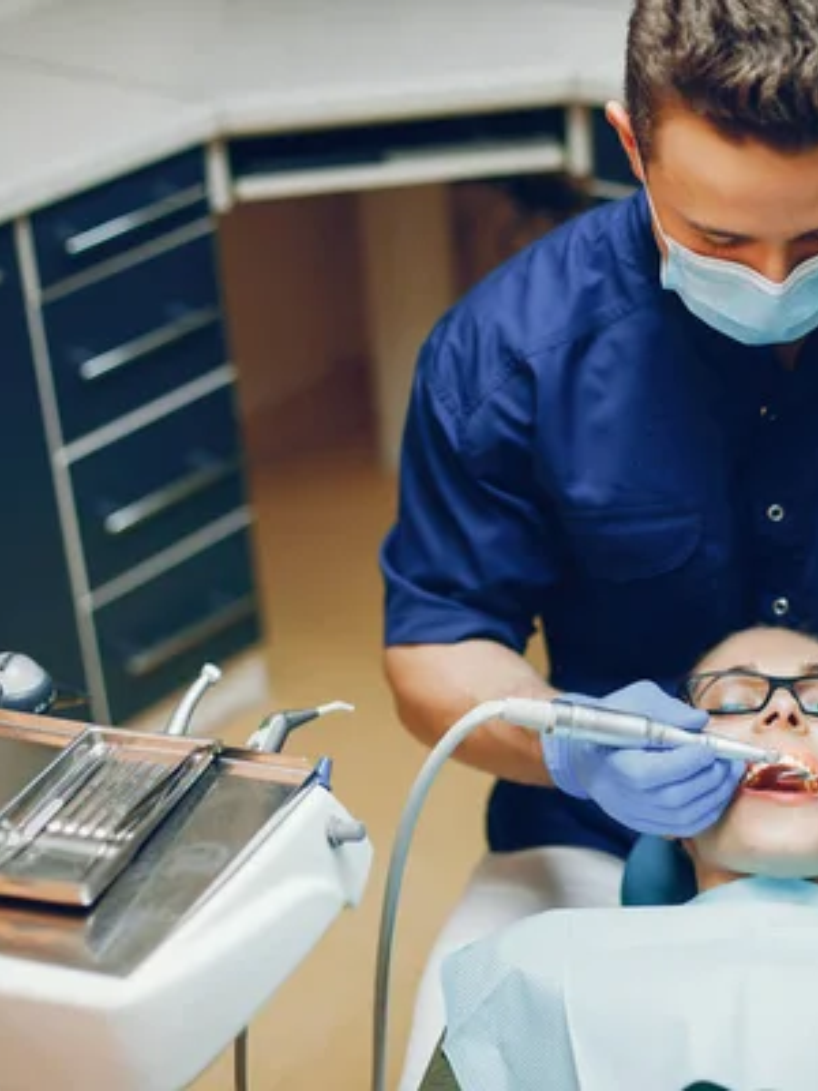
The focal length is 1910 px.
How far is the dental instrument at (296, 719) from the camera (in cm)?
124.8
